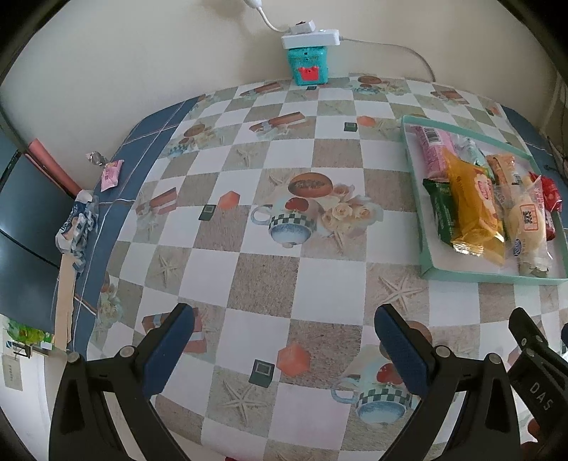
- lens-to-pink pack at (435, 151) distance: 20cm
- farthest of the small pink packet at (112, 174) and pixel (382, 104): the small pink packet at (112, 174)
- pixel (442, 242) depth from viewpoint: 19cm
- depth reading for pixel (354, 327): 18cm
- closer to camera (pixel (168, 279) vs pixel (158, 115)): pixel (168, 279)
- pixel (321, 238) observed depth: 22cm
